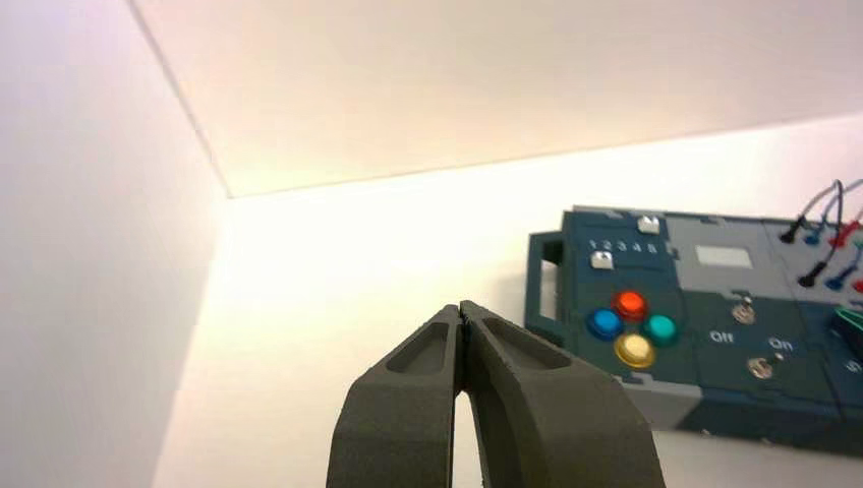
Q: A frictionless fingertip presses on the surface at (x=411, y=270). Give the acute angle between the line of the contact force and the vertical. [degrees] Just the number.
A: 0
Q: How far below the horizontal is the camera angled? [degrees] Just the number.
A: 48
